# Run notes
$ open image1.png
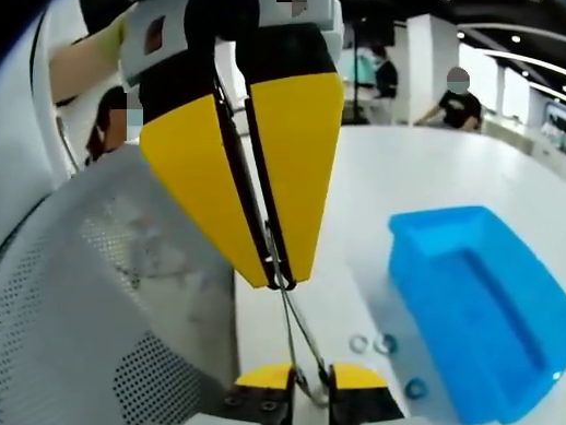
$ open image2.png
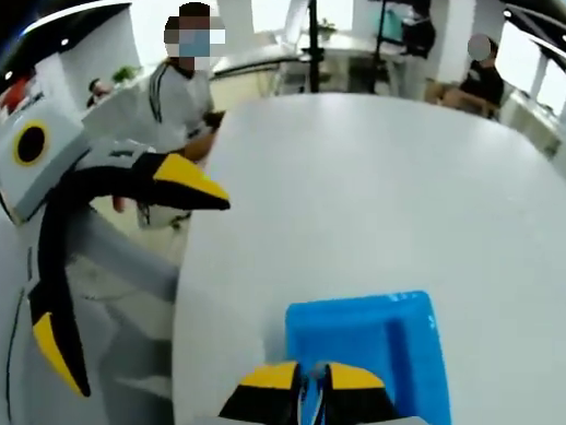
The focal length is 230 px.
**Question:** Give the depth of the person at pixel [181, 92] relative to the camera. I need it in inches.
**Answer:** 26.0 inches.

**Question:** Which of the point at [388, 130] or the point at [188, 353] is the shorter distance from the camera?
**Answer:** The point at [188, 353].

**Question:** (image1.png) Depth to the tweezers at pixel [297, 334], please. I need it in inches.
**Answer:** 5.9 inches.

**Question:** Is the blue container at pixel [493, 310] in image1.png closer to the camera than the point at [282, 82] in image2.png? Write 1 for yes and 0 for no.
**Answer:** 1

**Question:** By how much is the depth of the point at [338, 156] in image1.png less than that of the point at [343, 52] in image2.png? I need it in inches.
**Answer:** 40.4 inches.

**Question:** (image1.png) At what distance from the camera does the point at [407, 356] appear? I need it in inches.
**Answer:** 4.6 inches.

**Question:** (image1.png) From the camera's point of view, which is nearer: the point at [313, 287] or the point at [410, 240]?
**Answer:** The point at [410, 240].

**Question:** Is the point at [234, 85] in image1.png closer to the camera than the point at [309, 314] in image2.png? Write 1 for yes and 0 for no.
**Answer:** 0

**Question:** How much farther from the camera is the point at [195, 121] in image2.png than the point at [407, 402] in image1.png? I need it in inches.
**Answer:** 27.1 inches.

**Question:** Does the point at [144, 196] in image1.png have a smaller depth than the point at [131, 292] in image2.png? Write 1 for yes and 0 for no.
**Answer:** 1

